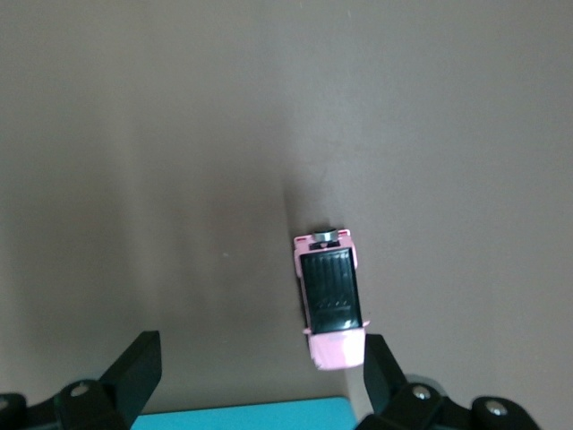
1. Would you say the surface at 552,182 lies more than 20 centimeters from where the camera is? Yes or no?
Yes.
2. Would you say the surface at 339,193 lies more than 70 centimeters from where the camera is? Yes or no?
No.
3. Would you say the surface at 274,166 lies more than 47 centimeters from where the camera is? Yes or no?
No.
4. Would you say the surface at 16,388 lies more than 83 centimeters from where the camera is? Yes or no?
No.
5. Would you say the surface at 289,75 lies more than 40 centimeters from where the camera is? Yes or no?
No.
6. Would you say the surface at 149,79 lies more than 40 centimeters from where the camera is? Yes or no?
No.
